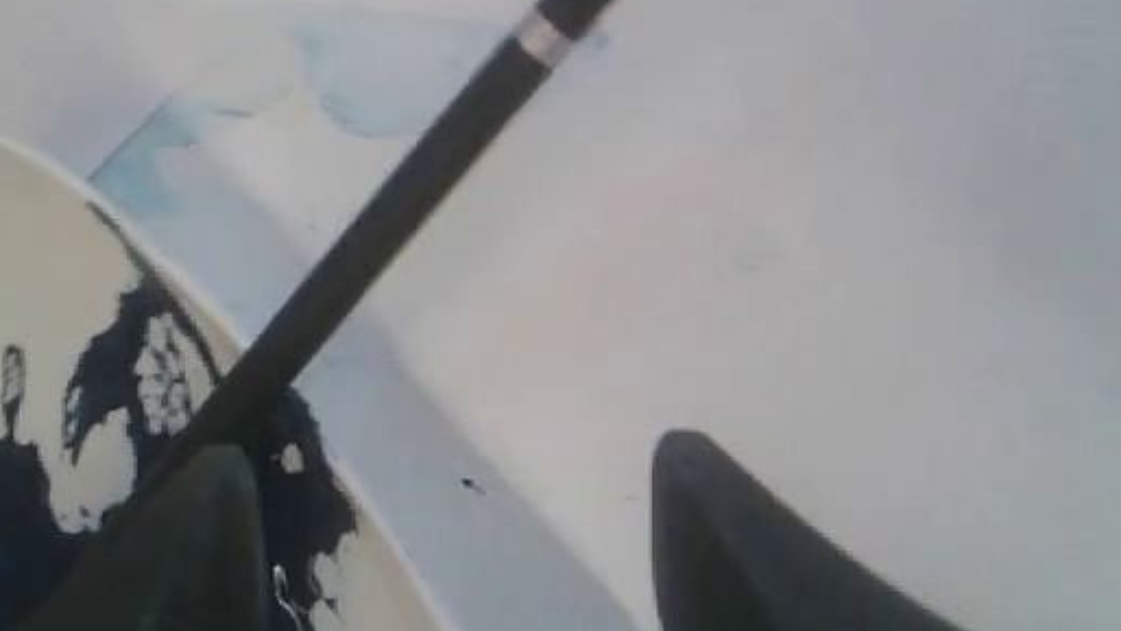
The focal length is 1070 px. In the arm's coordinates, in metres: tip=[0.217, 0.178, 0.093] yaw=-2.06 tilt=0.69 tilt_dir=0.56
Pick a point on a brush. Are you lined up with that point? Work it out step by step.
Brush: at (456, 129)
Spot straight below the gripper: (711, 419)
Offset right in the image ≈ -0.056 m
Offset up in the image ≈ 0.053 m
Image right, in the arm's axes = (cos(yaw), sin(yaw)) = (cos(-2.06), sin(-2.06)) = (-0.470, -0.883)
Image up, in the arm's axes = (-sin(yaw), cos(yaw)) = (0.883, -0.470)
Move = offset right × image right + offset up × image up = -0.056 × (-0.470, -0.883) + 0.053 × (0.883, -0.470) = (0.073, 0.025) m
New position = tip + move = (0.217, 0.178) + (0.073, 0.025) = (0.290, 0.203) m
Length of the move = √(0.073² + 0.025²) = 0.077 m
Lined up (within 0.02 m)? 0.077 ≥ 0.02, so no
